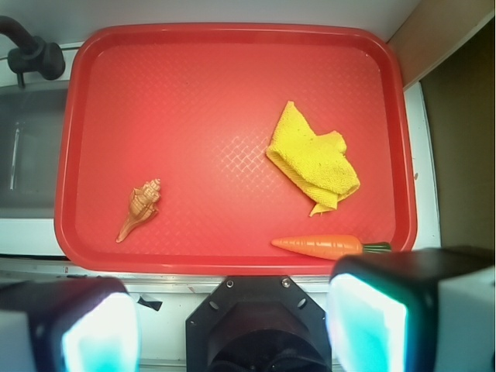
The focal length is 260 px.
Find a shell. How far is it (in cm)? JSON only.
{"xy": [140, 208], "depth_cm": 28.2}
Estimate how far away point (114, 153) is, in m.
0.312
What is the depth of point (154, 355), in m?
0.287
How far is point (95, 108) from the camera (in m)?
0.321
